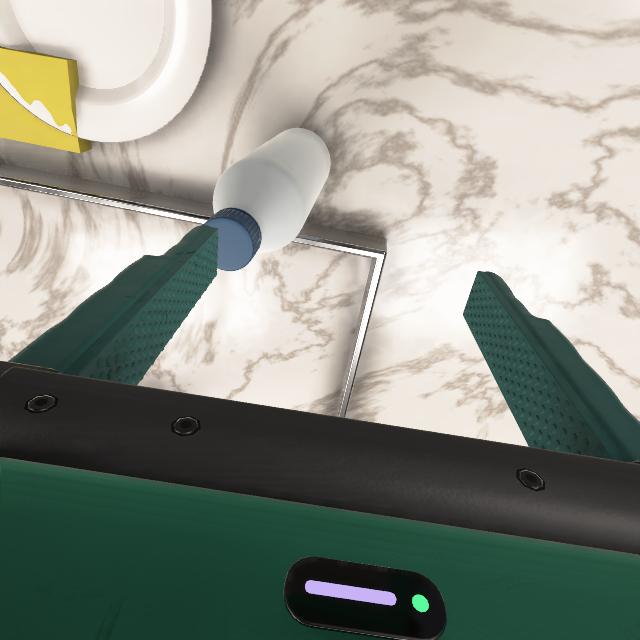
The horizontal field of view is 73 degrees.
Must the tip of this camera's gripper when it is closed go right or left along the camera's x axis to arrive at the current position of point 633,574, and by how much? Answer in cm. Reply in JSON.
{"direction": "right", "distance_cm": 3.1}

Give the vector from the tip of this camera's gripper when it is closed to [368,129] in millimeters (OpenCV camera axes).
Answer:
(39, -176, 246)

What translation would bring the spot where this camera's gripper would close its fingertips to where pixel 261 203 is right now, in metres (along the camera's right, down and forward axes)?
(-0.050, -0.053, 0.075)

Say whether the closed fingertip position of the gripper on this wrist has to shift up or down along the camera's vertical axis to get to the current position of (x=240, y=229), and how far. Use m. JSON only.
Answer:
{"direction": "up", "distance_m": 0.029}

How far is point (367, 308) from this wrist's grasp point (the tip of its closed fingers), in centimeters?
30.4

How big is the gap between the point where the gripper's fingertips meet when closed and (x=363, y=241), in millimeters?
289

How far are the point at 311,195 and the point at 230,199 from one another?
8.4 cm

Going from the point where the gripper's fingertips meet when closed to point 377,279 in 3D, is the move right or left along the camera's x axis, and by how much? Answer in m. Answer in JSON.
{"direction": "right", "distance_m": 0.053}

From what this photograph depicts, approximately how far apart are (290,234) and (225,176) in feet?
0.197

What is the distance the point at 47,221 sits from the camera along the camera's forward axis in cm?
55.4

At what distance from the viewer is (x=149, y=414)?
73 mm

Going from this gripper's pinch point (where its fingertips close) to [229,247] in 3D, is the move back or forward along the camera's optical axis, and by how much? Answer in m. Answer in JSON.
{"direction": "forward", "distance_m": 0.048}

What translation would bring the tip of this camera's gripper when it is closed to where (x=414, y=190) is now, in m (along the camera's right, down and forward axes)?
(0.092, -0.120, 0.270)

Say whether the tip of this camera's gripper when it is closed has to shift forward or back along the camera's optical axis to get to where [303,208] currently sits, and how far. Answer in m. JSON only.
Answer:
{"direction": "forward", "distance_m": 0.109}

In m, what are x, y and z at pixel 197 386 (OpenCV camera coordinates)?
(-0.187, 0.101, 0.663)

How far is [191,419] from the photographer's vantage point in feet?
0.241

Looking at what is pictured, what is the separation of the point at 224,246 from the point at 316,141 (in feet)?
0.751

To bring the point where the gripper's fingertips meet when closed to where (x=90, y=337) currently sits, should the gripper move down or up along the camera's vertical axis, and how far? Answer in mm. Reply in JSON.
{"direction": "down", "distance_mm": 27}

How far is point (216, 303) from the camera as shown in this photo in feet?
1.914

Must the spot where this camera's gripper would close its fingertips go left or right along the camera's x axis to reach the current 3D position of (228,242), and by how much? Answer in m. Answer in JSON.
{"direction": "left", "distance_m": 0.065}
